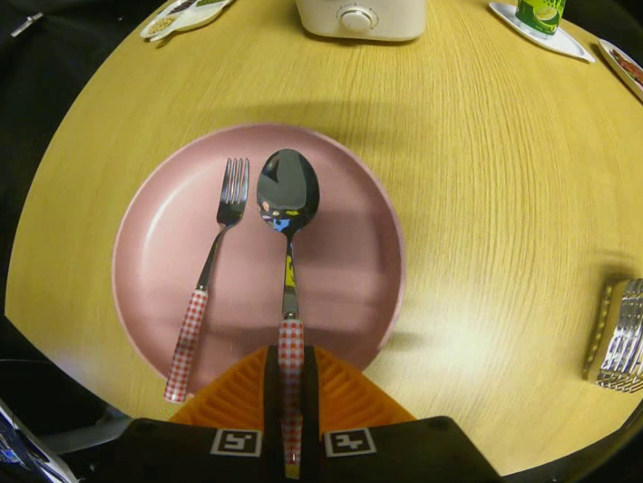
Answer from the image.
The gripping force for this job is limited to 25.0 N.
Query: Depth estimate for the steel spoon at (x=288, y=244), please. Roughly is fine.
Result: The depth is 186 mm.
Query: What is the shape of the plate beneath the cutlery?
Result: The plate is round.
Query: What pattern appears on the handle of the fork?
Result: A checked pattern
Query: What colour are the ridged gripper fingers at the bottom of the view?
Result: The gripper fingers are orange.
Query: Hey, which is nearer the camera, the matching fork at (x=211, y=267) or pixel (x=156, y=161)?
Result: That would be the matching fork at (x=211, y=267).
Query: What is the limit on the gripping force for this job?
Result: The gripping force is limited to 25.0 N.
